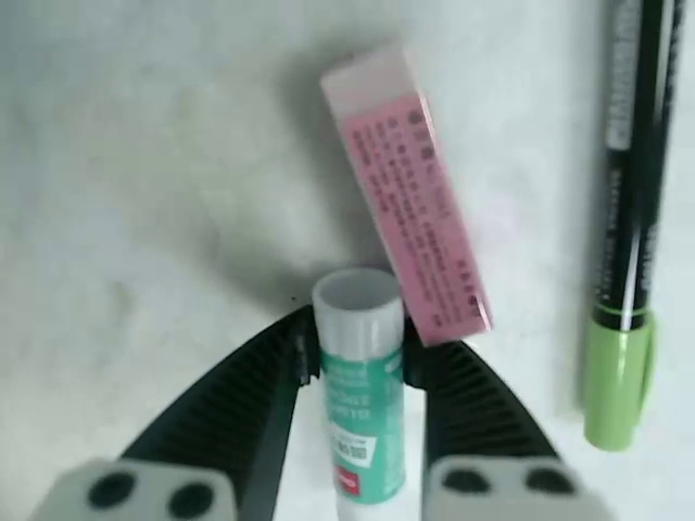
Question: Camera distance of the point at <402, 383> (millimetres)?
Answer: 129 millimetres

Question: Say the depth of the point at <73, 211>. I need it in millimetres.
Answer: 128 millimetres

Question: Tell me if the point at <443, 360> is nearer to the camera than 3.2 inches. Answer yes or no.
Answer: no

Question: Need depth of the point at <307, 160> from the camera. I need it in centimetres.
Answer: 12 centimetres

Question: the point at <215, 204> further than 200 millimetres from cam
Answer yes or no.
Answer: no

